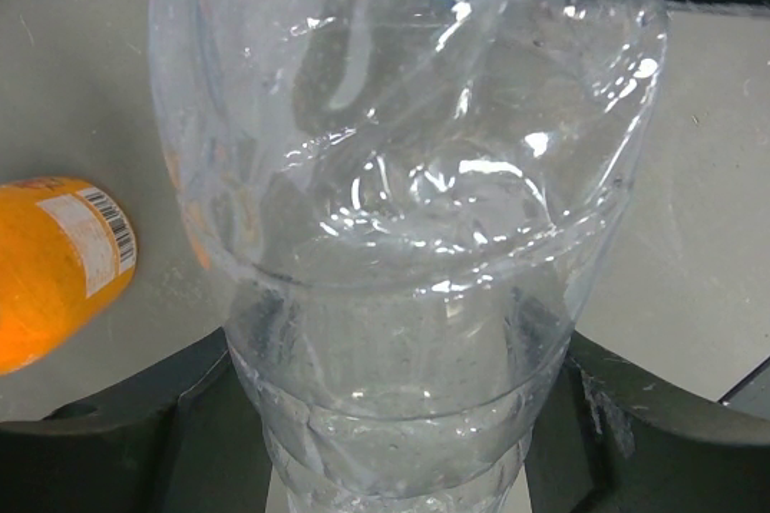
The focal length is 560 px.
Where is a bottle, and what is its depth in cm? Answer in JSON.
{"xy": [32, 255], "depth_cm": 17.7}
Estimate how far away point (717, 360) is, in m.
0.302
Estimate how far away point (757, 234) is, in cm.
29.0
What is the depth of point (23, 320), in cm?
17.4
